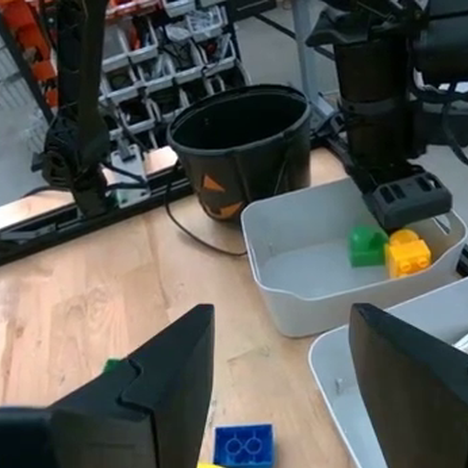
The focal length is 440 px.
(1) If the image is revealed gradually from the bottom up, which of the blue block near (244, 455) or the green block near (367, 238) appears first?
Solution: the blue block
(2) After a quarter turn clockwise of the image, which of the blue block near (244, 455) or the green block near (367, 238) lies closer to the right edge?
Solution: the green block
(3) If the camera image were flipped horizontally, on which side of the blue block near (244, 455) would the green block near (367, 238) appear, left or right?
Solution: left
